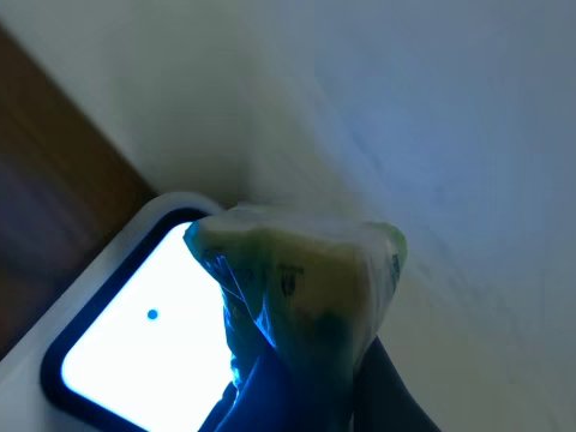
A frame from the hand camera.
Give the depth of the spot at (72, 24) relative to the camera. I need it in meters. It's roughly 0.211 m from the lens.
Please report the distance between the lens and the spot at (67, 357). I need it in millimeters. About 133 mm.
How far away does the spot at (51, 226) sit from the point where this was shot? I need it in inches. The spot at (51, 226) sits about 8.2 in away.
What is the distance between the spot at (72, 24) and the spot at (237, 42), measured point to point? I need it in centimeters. roughly 9.7 cm
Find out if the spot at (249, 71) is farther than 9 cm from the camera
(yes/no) Yes
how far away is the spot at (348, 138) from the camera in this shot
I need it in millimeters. 187 mm, roughly.
